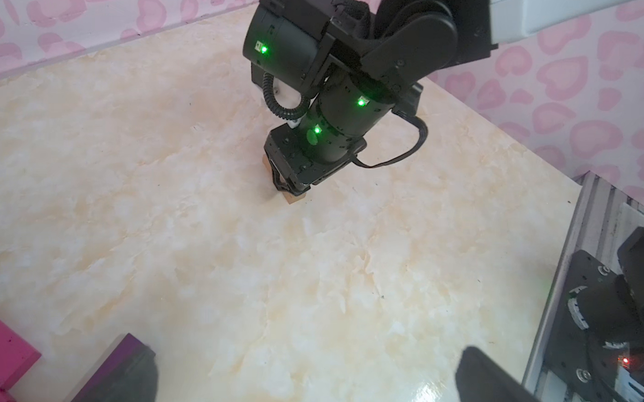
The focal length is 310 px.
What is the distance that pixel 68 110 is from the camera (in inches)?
15.32

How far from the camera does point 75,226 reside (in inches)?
12.54

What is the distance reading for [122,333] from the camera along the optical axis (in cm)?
28.3

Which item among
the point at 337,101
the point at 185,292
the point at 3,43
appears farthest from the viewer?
the point at 3,43

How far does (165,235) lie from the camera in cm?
34.0

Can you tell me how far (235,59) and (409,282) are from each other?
442mm

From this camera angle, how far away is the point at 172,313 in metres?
0.302

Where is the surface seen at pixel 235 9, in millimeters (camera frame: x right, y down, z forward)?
(-188, -388, 640)

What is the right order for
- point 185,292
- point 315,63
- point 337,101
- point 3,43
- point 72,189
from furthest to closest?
point 3,43
point 72,189
point 185,292
point 337,101
point 315,63

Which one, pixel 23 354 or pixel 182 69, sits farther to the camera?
pixel 182 69

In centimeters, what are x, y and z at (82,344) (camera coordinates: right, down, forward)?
(-21.4, 12.0, 27.0)

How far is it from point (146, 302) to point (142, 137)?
20.9 cm

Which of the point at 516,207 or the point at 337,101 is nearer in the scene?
the point at 337,101

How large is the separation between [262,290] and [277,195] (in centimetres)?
12.0

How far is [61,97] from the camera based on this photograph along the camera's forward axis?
397 millimetres

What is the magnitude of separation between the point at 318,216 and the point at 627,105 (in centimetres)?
56.0

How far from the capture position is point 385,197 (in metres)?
0.452

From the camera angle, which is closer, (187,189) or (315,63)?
(315,63)

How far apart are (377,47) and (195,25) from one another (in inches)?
19.59

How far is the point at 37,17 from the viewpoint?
0.406m

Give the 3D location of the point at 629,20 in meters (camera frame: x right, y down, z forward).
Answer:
(0.469, -0.260, 0.486)

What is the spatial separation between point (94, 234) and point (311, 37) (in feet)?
0.961

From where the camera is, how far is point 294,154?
0.313 m
